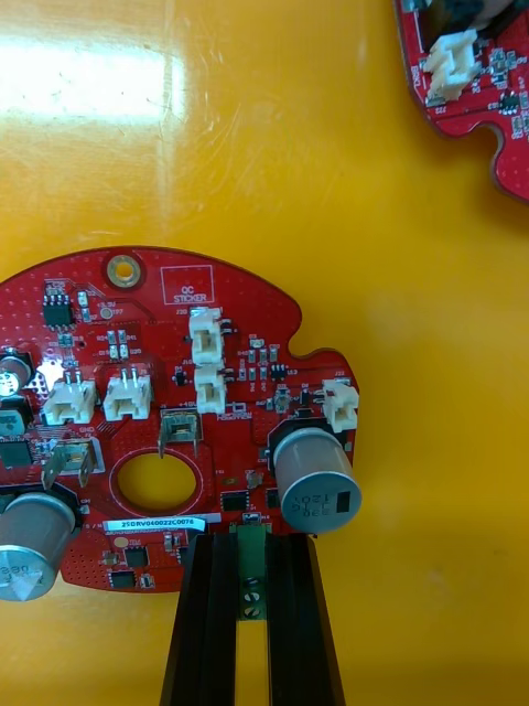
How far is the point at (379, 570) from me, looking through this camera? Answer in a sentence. The depth of the point at (379, 570) is 12.0cm.
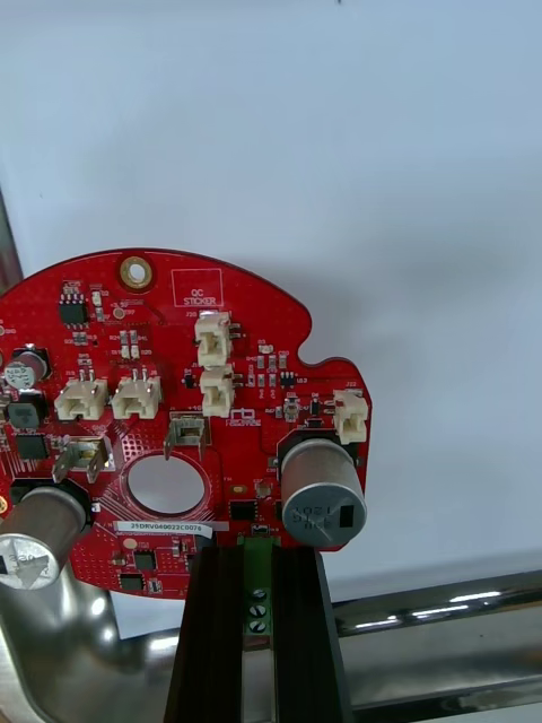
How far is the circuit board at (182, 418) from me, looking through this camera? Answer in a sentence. The depth of the circuit board at (182, 418) is 9.7cm.
